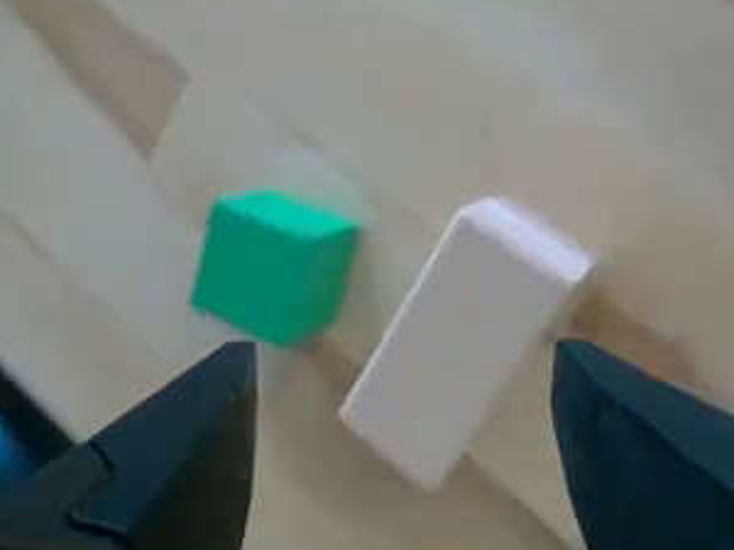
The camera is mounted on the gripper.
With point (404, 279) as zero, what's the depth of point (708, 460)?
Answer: -13.8 cm.
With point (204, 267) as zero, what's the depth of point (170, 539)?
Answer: -13.4 cm.
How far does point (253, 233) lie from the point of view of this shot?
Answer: 19.5 cm.
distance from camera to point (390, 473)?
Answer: 22.4 cm.
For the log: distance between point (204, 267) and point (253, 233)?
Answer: 1.8 cm.
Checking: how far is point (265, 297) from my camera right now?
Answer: 19.8 cm.
